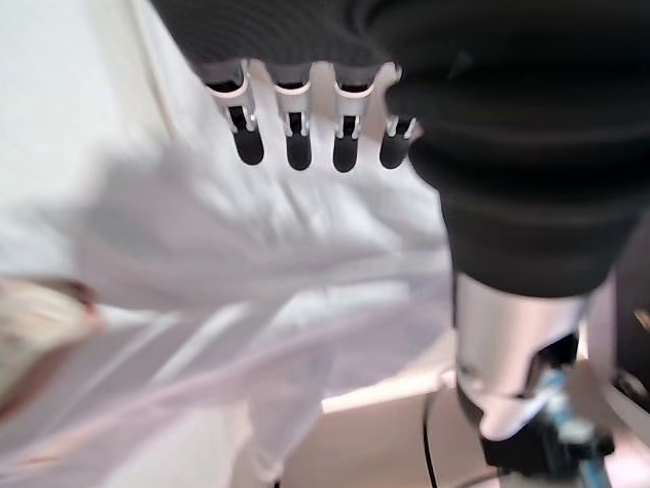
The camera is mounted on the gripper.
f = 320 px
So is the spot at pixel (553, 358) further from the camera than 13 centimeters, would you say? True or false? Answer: False.
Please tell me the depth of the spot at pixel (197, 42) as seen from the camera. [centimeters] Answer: 7.9 centimeters.
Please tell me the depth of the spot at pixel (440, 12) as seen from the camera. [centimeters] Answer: 5.4 centimeters.
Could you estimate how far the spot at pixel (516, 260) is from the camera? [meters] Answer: 0.072 meters.
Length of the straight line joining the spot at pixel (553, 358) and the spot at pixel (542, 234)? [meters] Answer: 0.053 meters.
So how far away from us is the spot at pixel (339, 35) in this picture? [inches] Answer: 2.7 inches.
